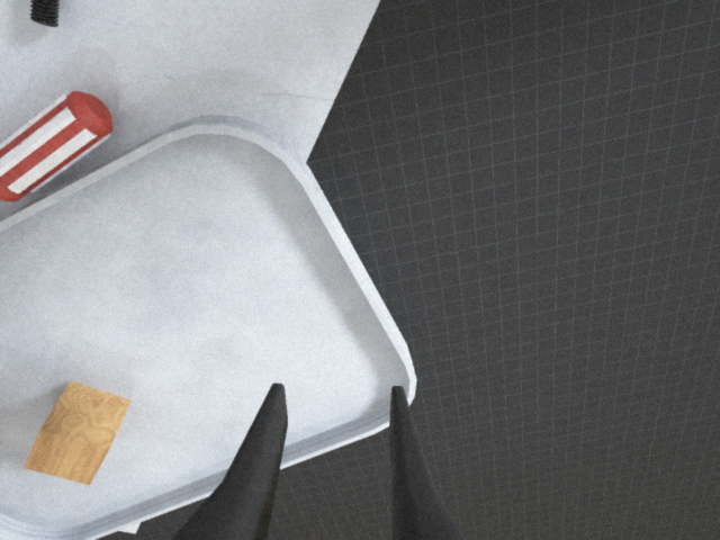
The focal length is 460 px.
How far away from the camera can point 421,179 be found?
199 mm

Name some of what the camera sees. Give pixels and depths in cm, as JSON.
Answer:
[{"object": "tray", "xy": [183, 323], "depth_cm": 22.4}, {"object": "block", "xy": [78, 433], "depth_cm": 21.8}]

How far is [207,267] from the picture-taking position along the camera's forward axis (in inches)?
8.22

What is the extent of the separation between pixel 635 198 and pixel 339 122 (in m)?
0.14

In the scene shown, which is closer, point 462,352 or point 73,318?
point 73,318

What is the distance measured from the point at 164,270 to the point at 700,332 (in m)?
0.28

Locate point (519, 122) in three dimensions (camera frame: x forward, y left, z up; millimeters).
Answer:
(189, -65, 60)

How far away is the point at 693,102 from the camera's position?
190 millimetres

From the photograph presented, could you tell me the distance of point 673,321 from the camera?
9.91 inches

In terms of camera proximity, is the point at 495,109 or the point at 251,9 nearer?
the point at 251,9

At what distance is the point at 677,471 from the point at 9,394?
0.42 metres

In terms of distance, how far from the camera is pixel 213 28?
16.3 centimetres

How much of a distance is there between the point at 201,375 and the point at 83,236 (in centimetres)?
8.9

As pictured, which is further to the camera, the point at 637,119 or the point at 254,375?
the point at 254,375

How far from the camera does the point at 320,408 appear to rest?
26.1 cm

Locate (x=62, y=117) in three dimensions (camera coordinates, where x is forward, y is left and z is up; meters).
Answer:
(0.158, 0.101, 0.052)

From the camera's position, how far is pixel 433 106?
183mm

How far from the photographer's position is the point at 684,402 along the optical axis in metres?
0.29
